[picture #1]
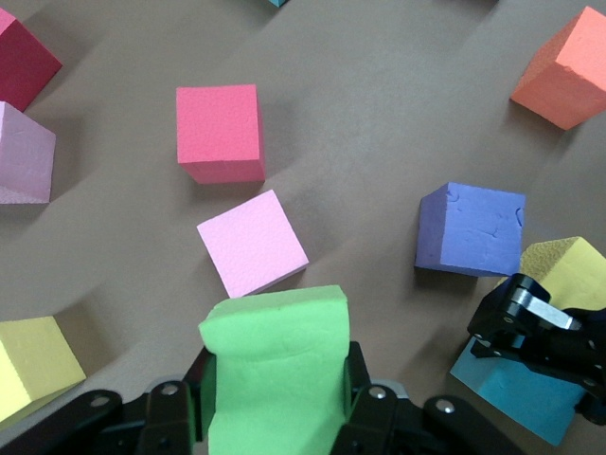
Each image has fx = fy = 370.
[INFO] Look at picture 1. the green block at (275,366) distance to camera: 0.14 metres.
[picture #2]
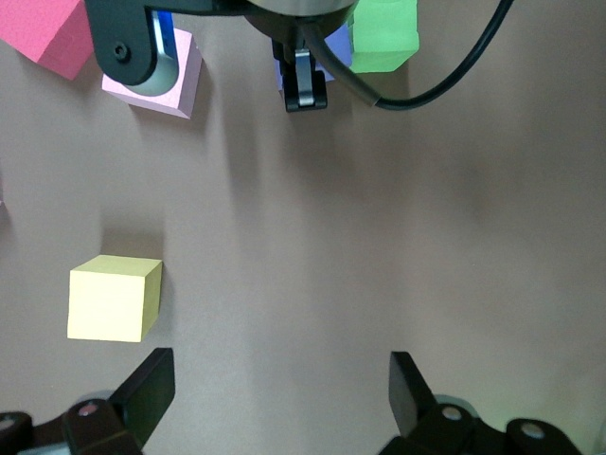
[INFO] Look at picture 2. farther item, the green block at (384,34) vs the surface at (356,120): The surface at (356,120).
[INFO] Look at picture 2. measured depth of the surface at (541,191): 0.43 metres.
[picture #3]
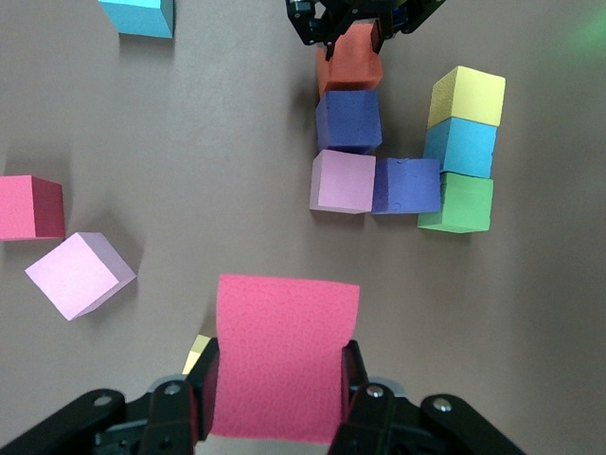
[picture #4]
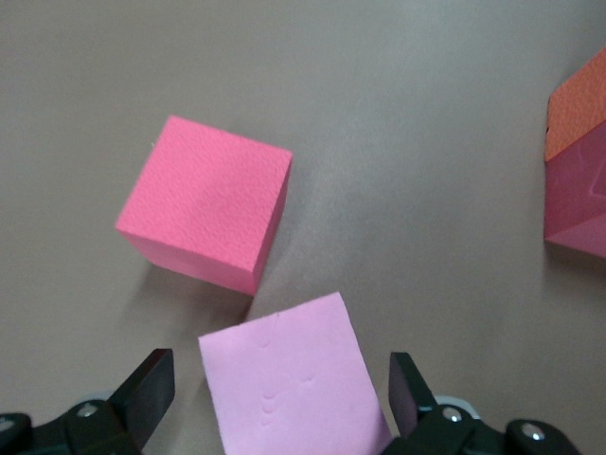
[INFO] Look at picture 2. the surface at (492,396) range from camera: 0.46 metres.
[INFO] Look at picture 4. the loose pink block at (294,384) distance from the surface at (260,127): 0.17 metres.
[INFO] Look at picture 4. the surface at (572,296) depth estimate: 0.23 metres.
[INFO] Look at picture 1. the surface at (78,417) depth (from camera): 0.10 metres.
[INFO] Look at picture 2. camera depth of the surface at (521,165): 0.42 metres.
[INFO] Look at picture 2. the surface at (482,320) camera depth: 0.44 metres.
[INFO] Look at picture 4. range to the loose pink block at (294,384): 0.14 metres.
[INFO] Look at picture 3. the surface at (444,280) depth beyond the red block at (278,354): 0.33 metres.
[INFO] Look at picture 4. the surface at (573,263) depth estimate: 0.23 metres.
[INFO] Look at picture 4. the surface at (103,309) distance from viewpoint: 0.20 metres.
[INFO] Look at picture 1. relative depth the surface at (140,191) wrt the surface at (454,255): 0.06 metres.
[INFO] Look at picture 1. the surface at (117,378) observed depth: 0.30 metres.
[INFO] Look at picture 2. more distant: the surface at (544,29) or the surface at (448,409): The surface at (544,29).
